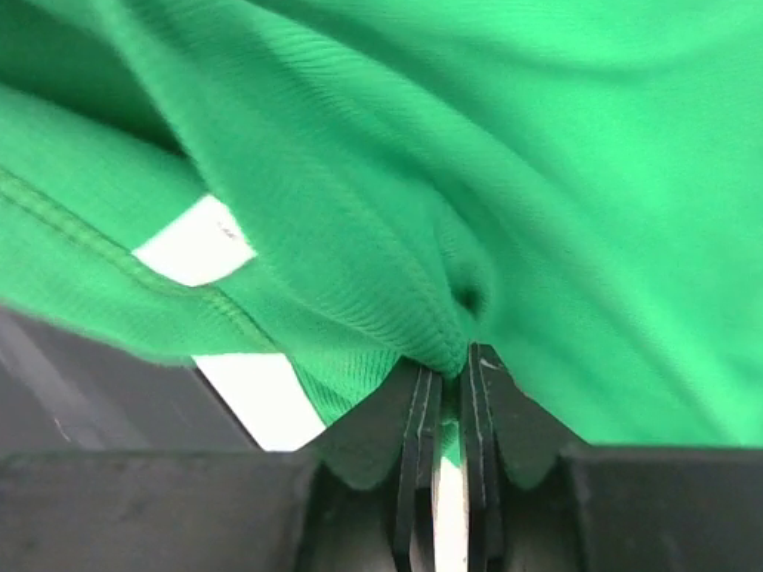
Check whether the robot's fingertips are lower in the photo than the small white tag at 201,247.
yes
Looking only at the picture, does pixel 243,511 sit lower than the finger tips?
yes
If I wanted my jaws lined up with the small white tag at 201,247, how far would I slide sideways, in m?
left: 0.067 metres
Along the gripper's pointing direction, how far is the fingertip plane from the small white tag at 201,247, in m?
about 0.027 metres
